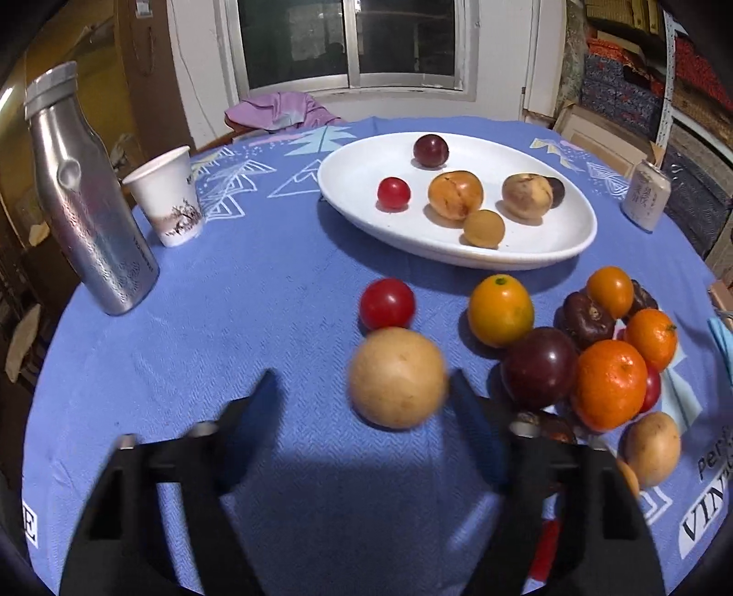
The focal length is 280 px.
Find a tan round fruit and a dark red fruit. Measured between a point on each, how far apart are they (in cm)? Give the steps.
Tan round fruit: at (398, 377), depth ≈ 10.3 cm
Dark red fruit: at (388, 300), depth ≈ 13.5 cm
Difference in the image plane ≈ 2.9 cm
Depth difference = 13.5 − 10.3 = 3.2 cm
Total distance = √(difference in the image plane² + depth difference²) = √(2.9² + 3.2²) = 4.3 cm
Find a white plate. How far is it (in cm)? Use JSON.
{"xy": [349, 176], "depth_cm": 25.0}
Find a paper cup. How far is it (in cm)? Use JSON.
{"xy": [164, 189], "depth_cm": 18.6}
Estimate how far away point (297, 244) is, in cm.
21.1
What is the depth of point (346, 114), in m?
1.074
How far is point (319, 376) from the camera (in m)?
0.138
